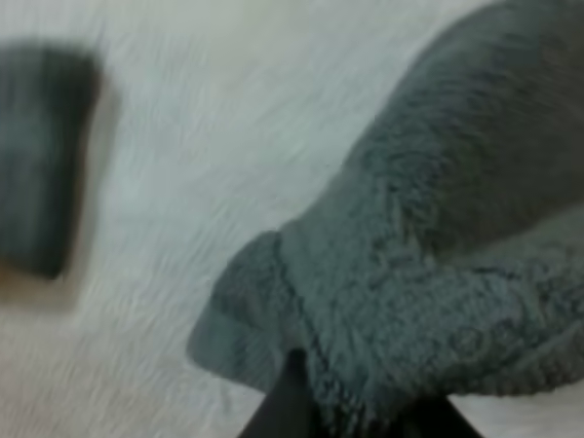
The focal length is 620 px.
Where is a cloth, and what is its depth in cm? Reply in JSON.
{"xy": [38, 89], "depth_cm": 38.7}
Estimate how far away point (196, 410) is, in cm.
34.9
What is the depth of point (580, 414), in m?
0.26
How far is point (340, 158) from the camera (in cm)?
32.2
